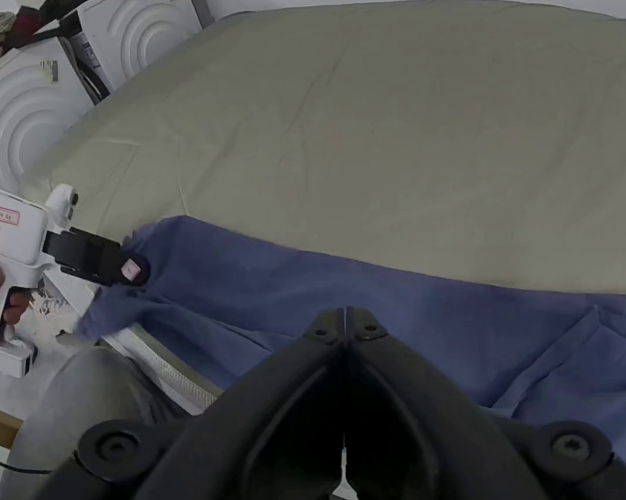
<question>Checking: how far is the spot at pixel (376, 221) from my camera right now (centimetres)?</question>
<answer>36.1</answer>
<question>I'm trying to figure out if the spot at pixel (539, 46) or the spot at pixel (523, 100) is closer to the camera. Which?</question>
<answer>spot at pixel (523, 100)</answer>
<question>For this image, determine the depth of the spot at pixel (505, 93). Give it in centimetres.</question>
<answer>42.1</answer>
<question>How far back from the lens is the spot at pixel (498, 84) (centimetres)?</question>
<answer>43.9</answer>
